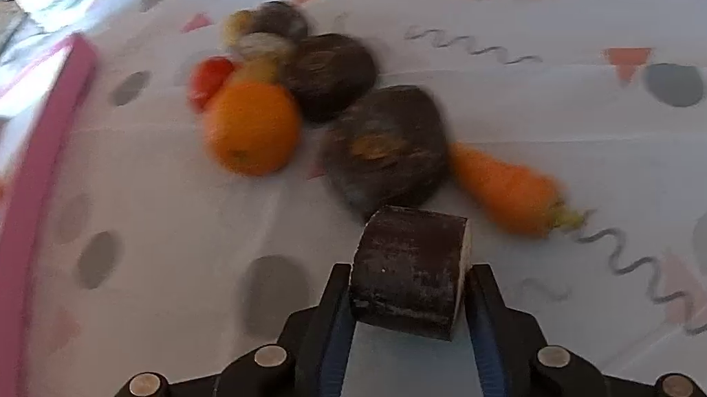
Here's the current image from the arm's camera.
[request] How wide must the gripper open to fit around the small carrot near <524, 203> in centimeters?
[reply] 2.1cm
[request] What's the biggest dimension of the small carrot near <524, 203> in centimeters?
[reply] 4.7cm
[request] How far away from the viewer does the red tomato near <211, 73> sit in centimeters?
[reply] 18.6cm
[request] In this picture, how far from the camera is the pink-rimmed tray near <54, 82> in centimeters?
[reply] 21.1cm
